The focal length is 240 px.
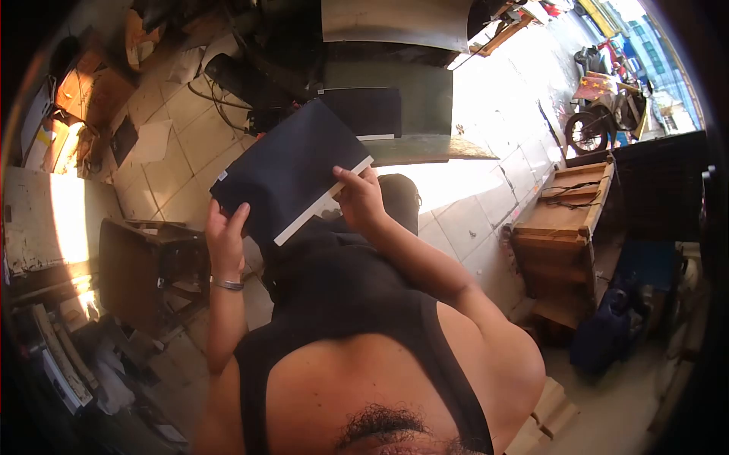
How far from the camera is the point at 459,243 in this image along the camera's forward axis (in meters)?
1.15

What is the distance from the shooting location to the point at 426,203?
1111mm

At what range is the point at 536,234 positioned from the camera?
95.9 cm

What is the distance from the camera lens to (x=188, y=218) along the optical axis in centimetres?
95.0

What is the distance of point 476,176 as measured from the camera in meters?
1.13

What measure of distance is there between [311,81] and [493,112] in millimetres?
1095

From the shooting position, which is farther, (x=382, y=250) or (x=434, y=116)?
(x=434, y=116)

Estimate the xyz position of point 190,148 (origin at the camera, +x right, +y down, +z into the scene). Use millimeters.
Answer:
(-798, -379, 860)

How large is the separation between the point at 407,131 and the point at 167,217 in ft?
3.76

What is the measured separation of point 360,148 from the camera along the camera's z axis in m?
0.39

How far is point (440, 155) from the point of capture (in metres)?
0.56

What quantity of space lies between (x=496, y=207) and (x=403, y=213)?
0.88m

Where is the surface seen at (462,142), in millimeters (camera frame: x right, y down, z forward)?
(328, -268, 653)

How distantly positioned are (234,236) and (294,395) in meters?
0.25

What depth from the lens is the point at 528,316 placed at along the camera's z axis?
1.19m

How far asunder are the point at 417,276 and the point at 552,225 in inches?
38.74

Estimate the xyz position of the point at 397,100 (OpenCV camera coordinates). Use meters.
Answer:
(0.116, -0.374, 0.609)

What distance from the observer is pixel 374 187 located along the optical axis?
383 millimetres

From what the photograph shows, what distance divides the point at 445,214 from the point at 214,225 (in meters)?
1.05
